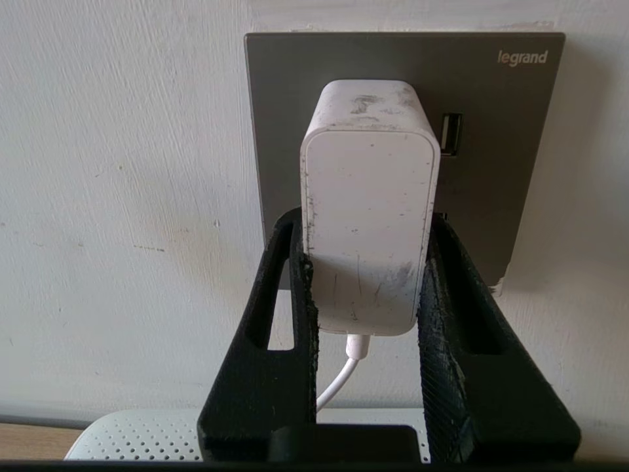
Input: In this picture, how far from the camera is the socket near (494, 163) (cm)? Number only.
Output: 13.8
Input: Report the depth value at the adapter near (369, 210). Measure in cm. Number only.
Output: 10.1
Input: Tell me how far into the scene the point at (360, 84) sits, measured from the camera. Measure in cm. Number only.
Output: 12.4
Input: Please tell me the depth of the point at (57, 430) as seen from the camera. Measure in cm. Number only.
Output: 24.1
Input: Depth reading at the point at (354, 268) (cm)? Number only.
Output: 10.9
